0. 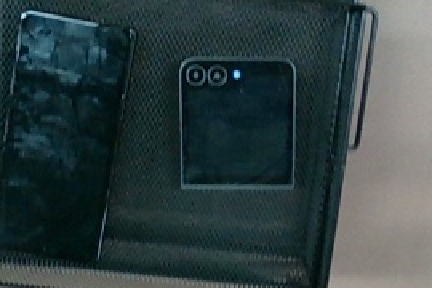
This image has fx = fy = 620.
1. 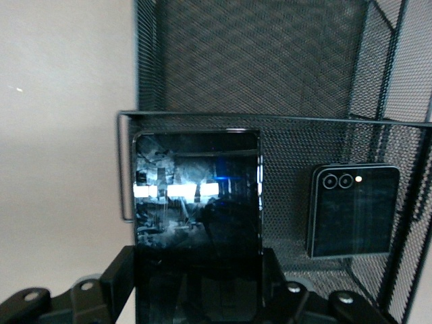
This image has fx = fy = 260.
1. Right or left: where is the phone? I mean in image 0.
Left.
